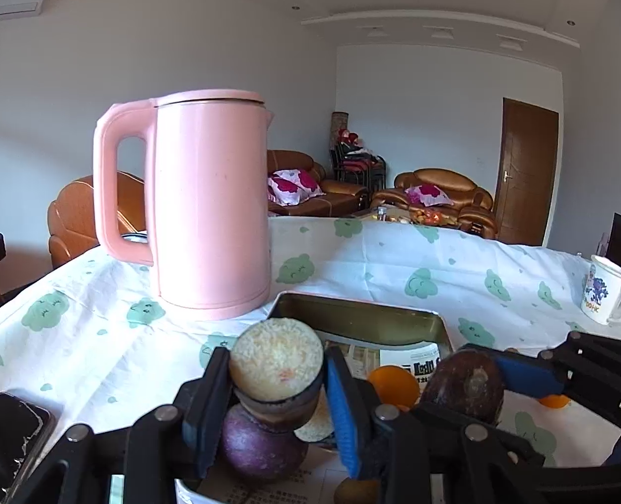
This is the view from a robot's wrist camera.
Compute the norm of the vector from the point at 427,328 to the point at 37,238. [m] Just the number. 2.41
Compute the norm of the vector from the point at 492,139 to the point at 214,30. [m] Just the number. 3.70
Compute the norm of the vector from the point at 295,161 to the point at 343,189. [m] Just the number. 0.66
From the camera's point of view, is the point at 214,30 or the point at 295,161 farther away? point at 295,161
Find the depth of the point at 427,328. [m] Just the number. 0.25
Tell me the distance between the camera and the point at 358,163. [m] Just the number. 4.03
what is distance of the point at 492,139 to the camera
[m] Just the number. 3.50
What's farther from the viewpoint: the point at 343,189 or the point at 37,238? point at 343,189
